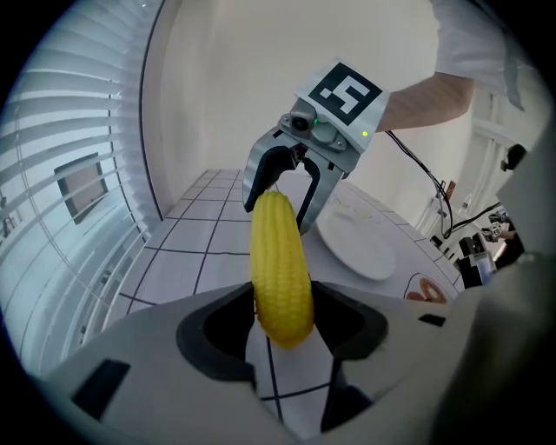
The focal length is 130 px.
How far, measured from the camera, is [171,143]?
0.184 metres

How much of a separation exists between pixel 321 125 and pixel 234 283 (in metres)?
0.185

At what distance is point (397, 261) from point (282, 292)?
0.219 meters

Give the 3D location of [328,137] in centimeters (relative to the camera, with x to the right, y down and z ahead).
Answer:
(5.1, -8.7, 11.8)

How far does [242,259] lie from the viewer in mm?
146

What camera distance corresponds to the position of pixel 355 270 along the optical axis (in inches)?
5.21

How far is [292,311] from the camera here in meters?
0.071

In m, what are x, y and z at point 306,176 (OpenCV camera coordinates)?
(0.105, -0.181, 0.502)

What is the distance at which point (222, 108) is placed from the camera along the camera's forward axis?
32.2 cm

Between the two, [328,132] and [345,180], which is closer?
[328,132]

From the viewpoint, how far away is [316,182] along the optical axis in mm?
141

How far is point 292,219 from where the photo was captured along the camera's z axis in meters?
0.117

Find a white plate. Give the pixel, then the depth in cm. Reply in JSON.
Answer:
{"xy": [355, 242], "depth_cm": 19.6}

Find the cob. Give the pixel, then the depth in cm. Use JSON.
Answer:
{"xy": [280, 265], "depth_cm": 9.2}

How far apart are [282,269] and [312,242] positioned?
10.7cm

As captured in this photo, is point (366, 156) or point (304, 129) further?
point (366, 156)

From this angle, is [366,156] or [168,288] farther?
[366,156]

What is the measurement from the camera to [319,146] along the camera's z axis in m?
0.130

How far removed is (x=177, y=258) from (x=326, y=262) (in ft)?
0.596
